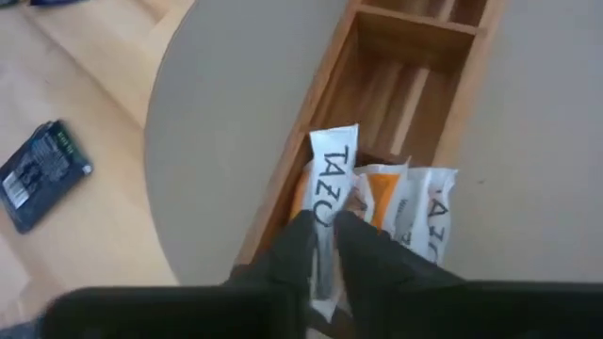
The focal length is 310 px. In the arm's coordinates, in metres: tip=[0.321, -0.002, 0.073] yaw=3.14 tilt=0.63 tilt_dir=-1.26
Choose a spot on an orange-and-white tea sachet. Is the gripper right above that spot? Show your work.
Orange-and-white tea sachet: pixel (382, 195)
Spot straight below the gripper: (346, 232)
Offset right in the picture ≈ 0.020 m
Offset up in the picture ≈ 0.012 m
Picture right, in the arm's axes = (cos(yaw), sin(yaw)) = (cos(3.14), sin(3.14)) = (-1.000, 0.002)
Picture up, in the arm's axes = (-sin(yaw), cos(yaw)) = (-0.002, -1.000)
Move = offset right × picture right + offset up × picture up = 0.020 × (-1.000, 0.002) + 0.012 × (-0.002, -1.000) = (-0.020, -0.012) m
Goal = tip + move = (0.321, -0.002) + (-0.020, -0.012) = (0.301, -0.014) m
Length of the move = √((-0.020)² + (-0.012)²) = 0.023 m
Lined up (within 0.02 m)? 0.023 ≥ 0.02, so no
